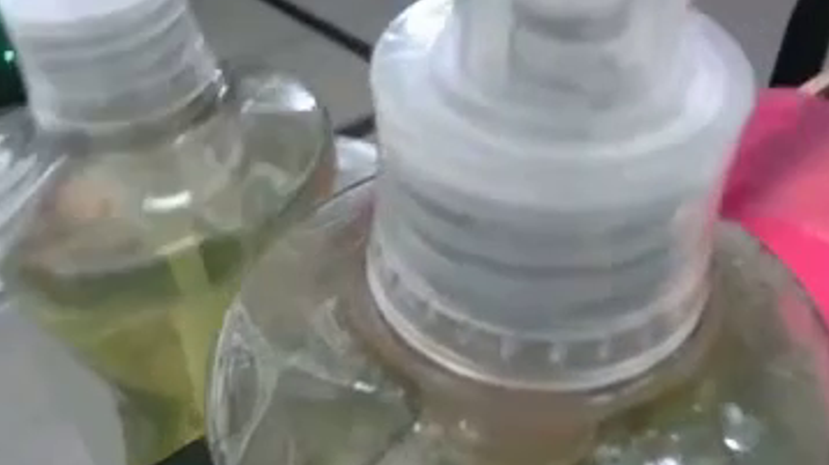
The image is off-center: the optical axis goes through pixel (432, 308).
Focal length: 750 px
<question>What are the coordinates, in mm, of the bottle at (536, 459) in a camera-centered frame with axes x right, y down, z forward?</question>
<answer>[9, 13, 65]</answer>
